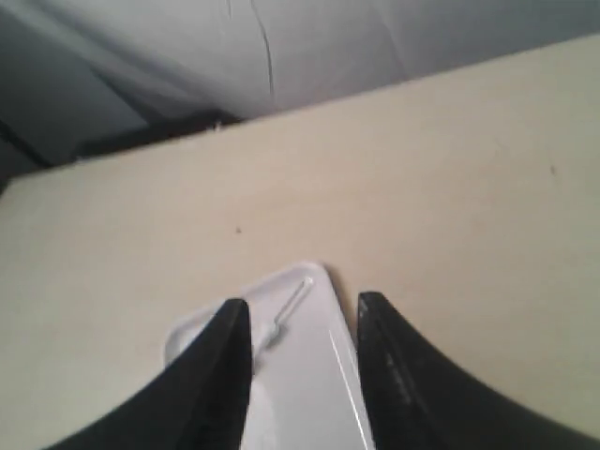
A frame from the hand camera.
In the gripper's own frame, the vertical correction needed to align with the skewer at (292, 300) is 17 cm down.
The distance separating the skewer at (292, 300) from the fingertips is 34 cm.
